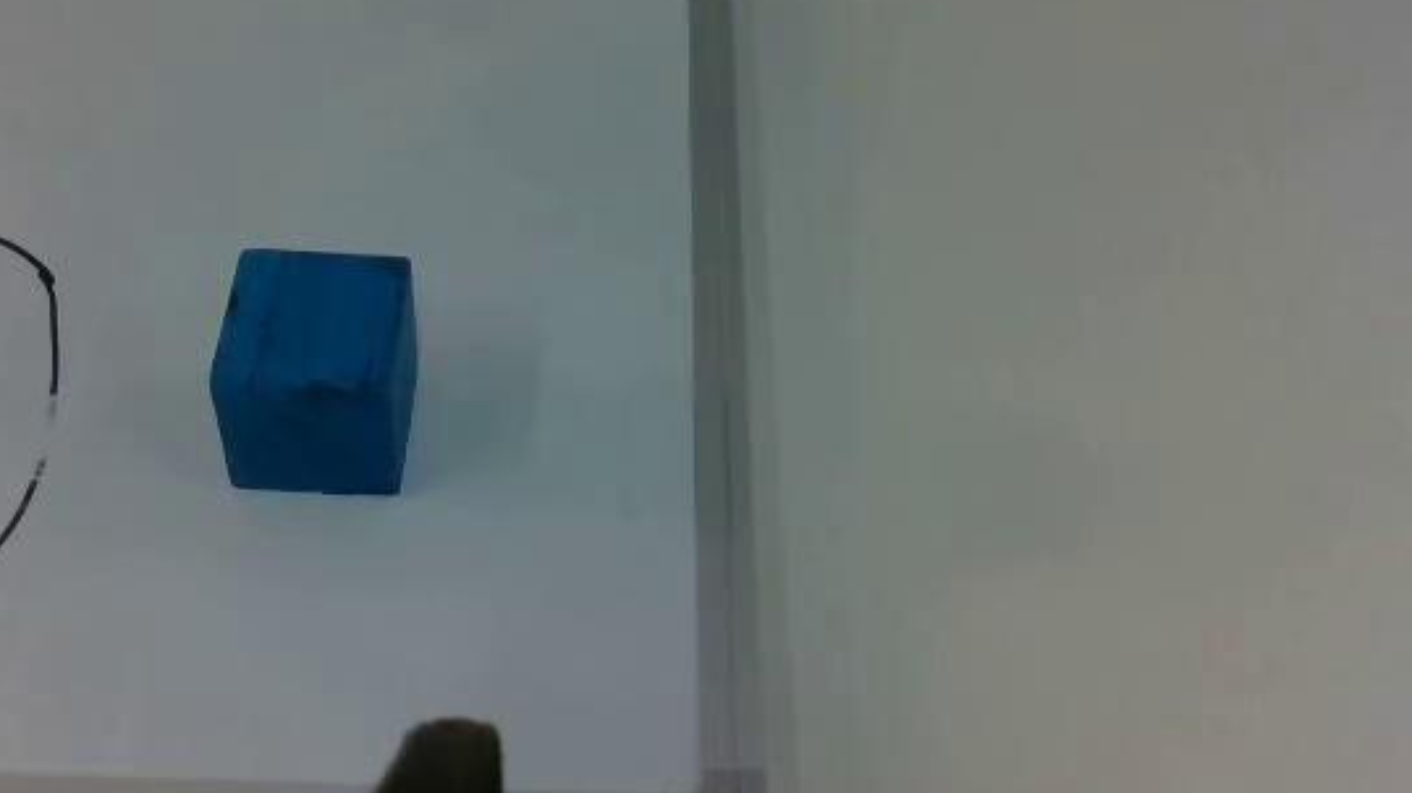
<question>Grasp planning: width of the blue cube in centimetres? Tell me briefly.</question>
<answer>5.8 centimeters, roughly.</answer>
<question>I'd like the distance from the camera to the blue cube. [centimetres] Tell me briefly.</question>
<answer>42.7 centimeters.</answer>
